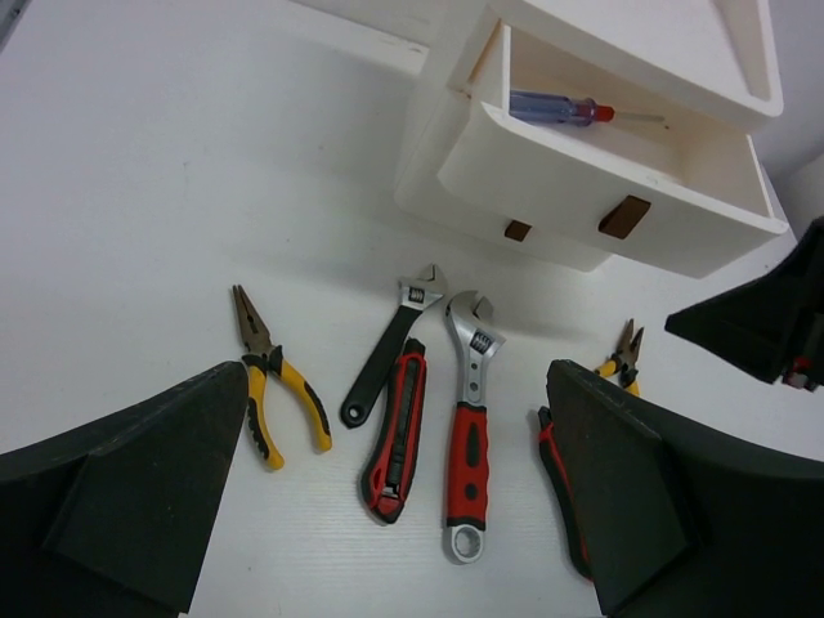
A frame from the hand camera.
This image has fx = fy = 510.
Relative to the black-handled wrench at (x=421, y=290), is the gripper positioned on the left or the right in this image?

Left.

In the camera view, which horizontal direction from the gripper is the red-handled wrench at (x=479, y=341) in?

Right.

If the gripper wants to line up with the yellow pliers at (x=264, y=357), which way should it move laterally?

Left.

